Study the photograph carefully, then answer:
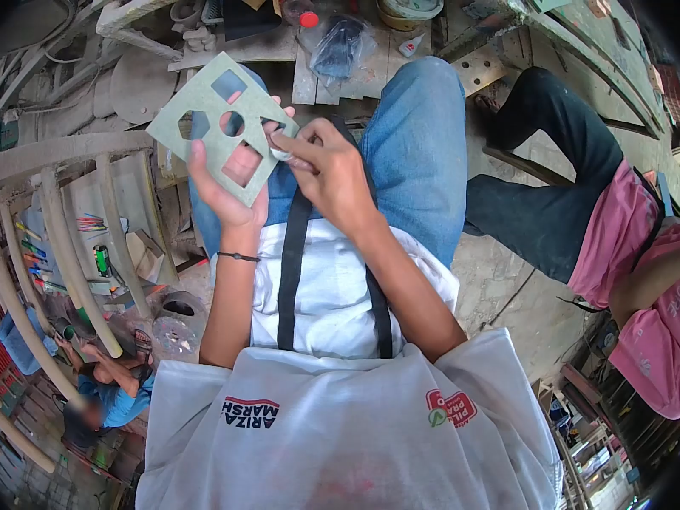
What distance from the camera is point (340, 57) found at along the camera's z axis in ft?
1.430

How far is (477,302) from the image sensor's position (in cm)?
114.5

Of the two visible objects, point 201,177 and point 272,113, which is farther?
point 272,113

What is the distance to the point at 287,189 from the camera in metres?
0.316

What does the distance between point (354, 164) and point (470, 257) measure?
96.0cm

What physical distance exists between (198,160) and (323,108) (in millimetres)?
706

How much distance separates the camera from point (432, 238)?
0.311 metres

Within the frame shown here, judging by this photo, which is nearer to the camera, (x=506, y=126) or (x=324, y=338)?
(x=324, y=338)

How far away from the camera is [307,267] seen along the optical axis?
287mm

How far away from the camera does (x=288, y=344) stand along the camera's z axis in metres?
0.287

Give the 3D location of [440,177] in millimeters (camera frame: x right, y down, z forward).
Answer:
(122, -94, 291)

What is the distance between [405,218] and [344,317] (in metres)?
0.138

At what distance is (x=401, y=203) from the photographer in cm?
31.1

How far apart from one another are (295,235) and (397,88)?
25.4 cm

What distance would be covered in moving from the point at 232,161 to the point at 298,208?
93 mm

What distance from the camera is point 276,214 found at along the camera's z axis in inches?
12.18

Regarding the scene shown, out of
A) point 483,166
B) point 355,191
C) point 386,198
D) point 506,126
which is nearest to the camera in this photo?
point 355,191

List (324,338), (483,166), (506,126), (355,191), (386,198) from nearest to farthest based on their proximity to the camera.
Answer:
(355,191), (324,338), (386,198), (506,126), (483,166)

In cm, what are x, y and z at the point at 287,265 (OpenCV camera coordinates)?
(-5.9, 1.1, 29.1)

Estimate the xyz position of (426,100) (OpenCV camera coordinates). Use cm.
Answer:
(11.5, -20.1, 28.5)

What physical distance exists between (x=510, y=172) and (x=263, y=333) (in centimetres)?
105.8

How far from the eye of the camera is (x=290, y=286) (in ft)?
0.948

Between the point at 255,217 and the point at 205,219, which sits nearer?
the point at 255,217
